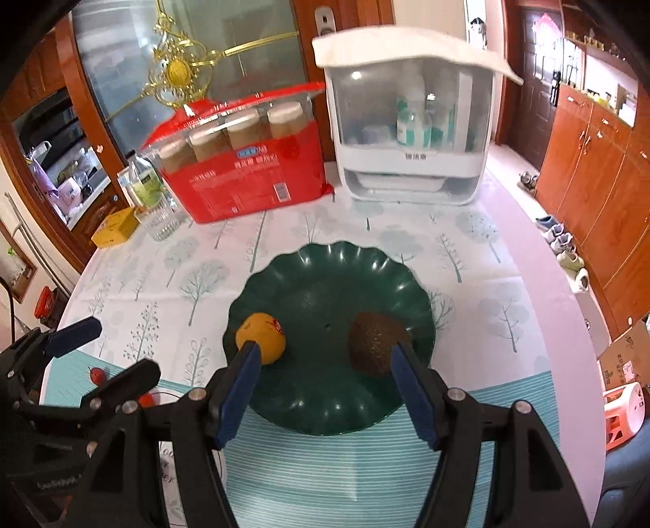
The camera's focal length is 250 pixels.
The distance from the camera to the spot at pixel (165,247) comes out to 45 cm.
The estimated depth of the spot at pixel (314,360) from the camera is 26 cm.
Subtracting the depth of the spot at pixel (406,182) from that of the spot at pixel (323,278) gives -6 cm.
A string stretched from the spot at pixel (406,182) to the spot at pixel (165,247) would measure 49 cm.
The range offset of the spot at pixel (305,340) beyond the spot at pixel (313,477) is 9 cm.
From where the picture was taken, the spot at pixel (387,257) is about 31 cm away.
